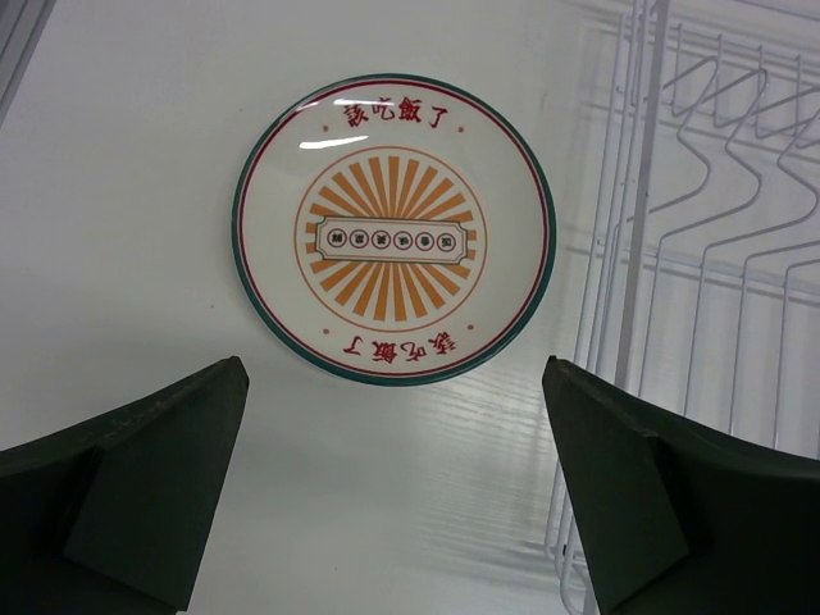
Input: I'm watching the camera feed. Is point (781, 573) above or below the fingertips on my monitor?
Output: below
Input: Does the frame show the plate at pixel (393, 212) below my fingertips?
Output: no
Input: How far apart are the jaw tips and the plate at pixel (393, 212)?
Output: 19.5 centimeters
